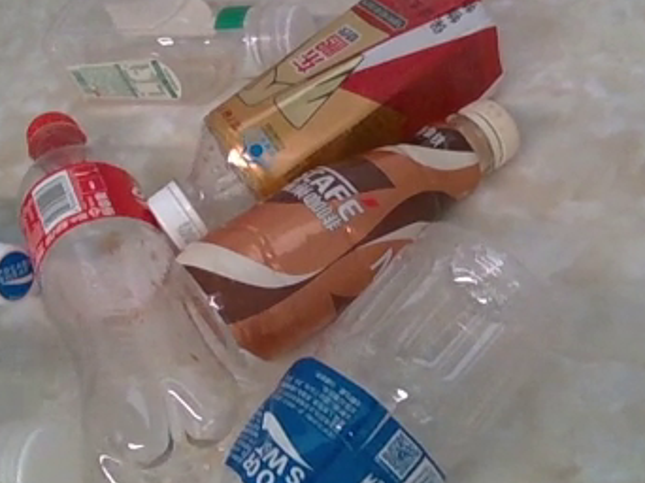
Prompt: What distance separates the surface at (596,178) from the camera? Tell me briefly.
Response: Estimated at 13.3in.

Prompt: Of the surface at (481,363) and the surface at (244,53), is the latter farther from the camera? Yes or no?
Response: Yes.

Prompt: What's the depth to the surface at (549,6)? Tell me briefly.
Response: Close to 16.5in.

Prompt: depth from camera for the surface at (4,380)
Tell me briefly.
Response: 14.6in.

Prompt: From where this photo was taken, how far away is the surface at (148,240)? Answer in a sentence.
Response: I'd say 13.4in.

